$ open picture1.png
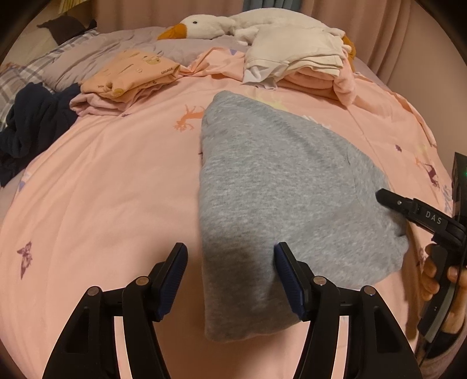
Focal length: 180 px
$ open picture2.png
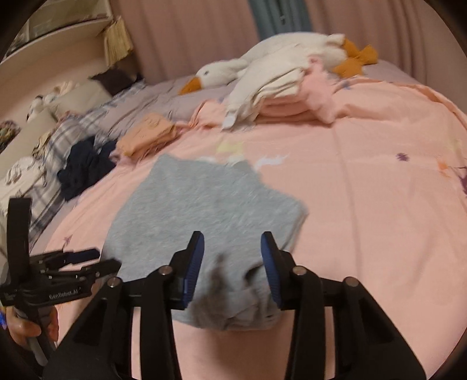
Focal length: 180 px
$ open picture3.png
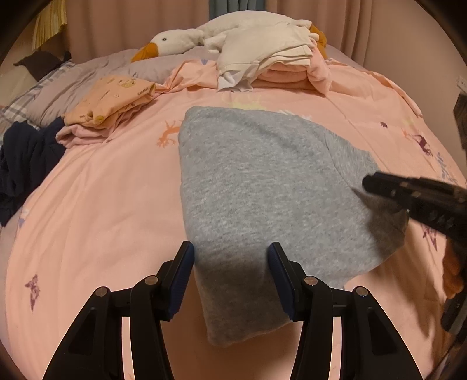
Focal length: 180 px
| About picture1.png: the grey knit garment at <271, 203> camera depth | 0.13m. |
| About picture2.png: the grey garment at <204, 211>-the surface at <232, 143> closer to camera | The grey garment at <204, 211>. |
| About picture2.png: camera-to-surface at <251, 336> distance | 0.12m. |
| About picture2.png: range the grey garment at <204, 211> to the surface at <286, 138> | 0.24m. |
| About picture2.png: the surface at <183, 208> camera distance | 0.22m. |
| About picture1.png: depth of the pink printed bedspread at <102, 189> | 0.18m. |
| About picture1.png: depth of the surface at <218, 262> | 0.11m. |
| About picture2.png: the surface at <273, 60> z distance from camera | 0.33m. |
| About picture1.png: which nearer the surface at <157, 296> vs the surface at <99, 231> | The surface at <157, 296>. |
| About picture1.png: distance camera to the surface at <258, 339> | 0.12m. |
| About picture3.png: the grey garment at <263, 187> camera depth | 0.15m. |
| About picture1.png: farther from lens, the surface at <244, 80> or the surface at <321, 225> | The surface at <244, 80>. |
